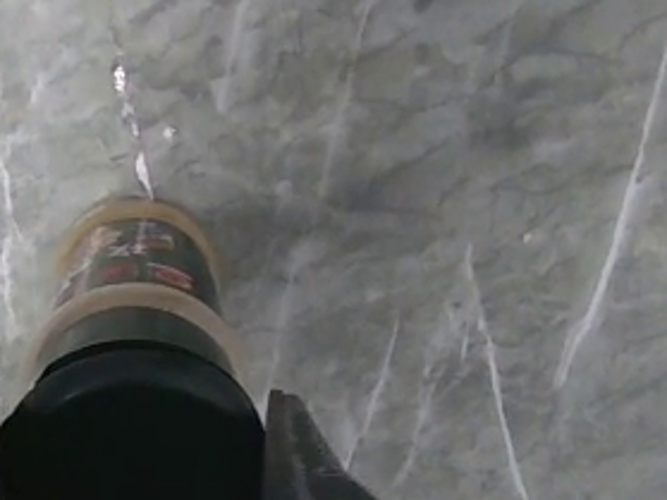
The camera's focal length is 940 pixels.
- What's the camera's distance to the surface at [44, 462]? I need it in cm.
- 12.3 cm.
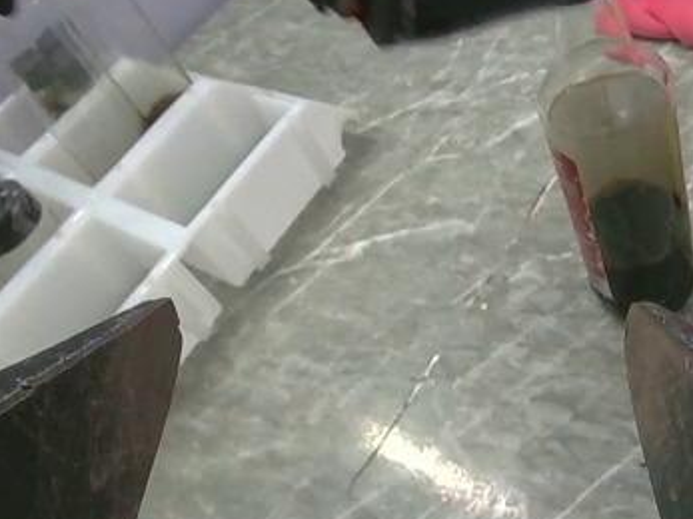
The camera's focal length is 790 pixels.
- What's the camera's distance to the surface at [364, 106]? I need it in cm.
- 69.9 cm.
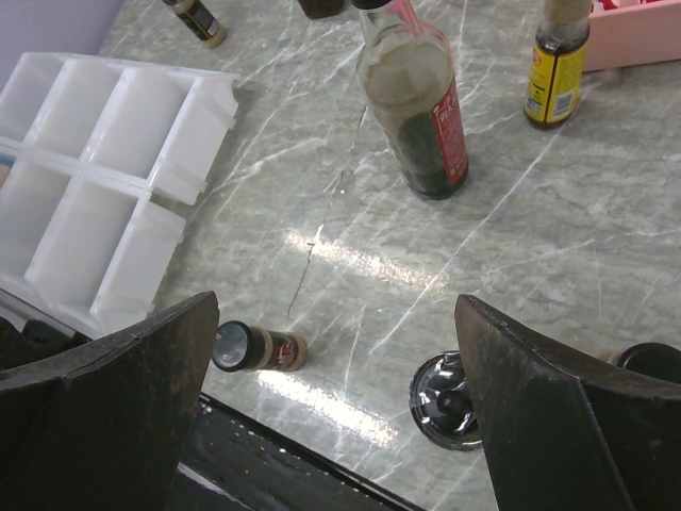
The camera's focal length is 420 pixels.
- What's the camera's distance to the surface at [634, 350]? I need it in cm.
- 24.3 cm.
